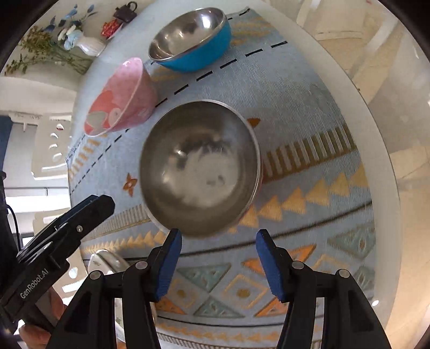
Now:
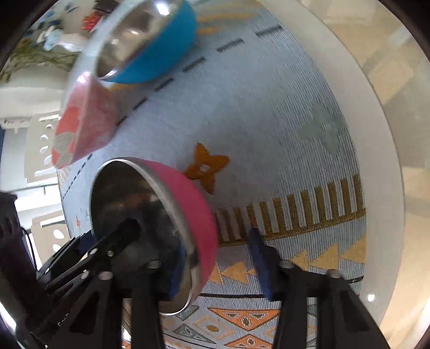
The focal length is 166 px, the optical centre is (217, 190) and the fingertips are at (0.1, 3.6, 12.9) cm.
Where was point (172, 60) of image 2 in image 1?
[212, 59]
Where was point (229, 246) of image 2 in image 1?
[267, 182]
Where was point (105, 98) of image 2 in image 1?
[150, 81]
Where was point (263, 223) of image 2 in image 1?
[289, 160]
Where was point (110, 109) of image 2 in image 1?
[153, 91]
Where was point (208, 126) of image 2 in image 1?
[243, 100]
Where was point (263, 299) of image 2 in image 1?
[298, 235]
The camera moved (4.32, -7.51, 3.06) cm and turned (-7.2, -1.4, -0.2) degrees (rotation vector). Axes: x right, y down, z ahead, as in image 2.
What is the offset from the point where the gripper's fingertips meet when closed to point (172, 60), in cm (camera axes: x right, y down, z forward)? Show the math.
Match in image 1: (212, 59)
Lens distortion: too large to triangulate
Estimated depth: about 11.1 cm
Right of the camera: about -4.0 cm
Down from the camera: about -11.7 cm
From the fingertips = (right, down, depth) - fingertips = (-4.0, -11.7, 11.1) - (0.1, 3.6, 12.9) = (-4.1, -15.3, -1.8) cm
Between the fingers? no
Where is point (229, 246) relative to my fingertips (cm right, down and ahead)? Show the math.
Match in image 1: (267, 182)
Lens distortion: small
Without the rotation = (267, 182) rotated by (7.2, 1.4, 0.2) degrees = (272, 161)
Shift in y = 161 - 246 = -85 px
Pixels from centre = 161 - 190 = -29 px
Depth = (focal length * move down - pixels from centre * move ahead) / shift = (166 * (-7.51) - (-29) * 3.06) / (-85) = (-1246.66 - (-88.74)) / (-85) = -1157.92 / (-85) = 13.6 cm
Right of the camera: about 1.0 cm
Down from the camera: about 4.8 cm
From the fingertips = (right, down, depth) - fingertips = (1.0, 4.8, 13.6) - (0.1, 3.6, 12.9) = (0.9, 1.2, 0.7) cm
Between the fingers? maybe
